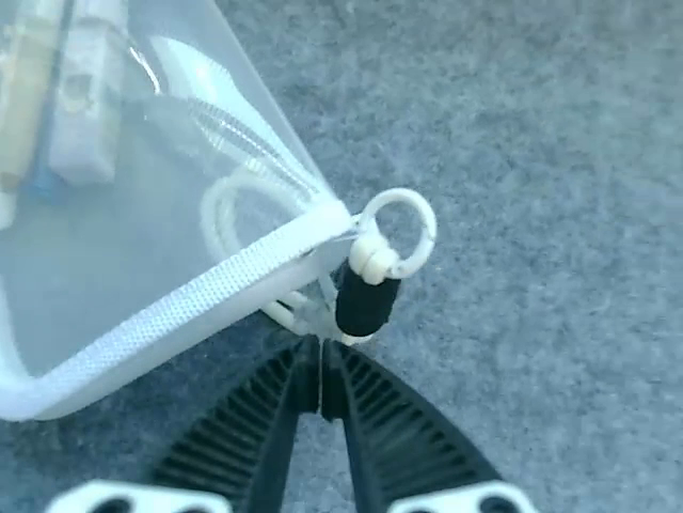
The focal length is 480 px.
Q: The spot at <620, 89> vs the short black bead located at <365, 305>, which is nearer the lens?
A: short black bead located at <365, 305>
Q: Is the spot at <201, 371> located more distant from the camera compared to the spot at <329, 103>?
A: No
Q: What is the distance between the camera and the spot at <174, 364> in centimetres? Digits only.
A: 16.6
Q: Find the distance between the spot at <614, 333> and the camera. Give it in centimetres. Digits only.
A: 17.7
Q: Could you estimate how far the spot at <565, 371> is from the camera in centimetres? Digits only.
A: 17.2
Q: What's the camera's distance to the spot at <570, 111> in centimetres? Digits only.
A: 20.2
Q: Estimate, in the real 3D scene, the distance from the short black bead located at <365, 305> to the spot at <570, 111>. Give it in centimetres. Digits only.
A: 13.0
